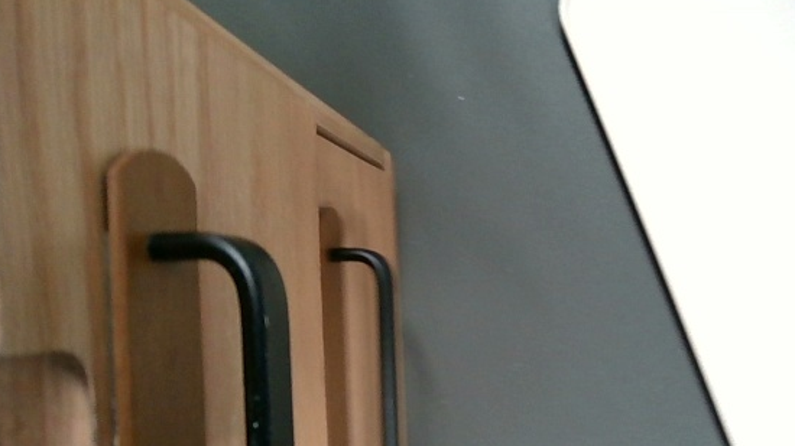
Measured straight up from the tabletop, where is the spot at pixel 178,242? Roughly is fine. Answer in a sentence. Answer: It's 10 inches up.
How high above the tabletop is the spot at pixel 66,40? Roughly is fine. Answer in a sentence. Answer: It's 11 inches up.
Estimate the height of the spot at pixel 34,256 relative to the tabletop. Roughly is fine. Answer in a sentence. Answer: It's 11 inches up.
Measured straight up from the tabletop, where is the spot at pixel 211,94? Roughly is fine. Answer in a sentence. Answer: It's 9 inches up.
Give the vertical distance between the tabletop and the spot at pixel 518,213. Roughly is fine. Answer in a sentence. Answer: Its height is 0 inches.
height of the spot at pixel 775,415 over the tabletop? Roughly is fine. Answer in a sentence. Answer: It's 0 inches up.
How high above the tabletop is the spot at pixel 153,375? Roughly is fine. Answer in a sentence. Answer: Its height is 10 inches.
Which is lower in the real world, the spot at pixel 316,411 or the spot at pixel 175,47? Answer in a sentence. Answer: It's the spot at pixel 316,411.
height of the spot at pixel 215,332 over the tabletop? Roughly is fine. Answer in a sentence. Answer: Its height is 9 inches.
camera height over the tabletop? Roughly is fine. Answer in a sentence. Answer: The camera is at 15 inches.
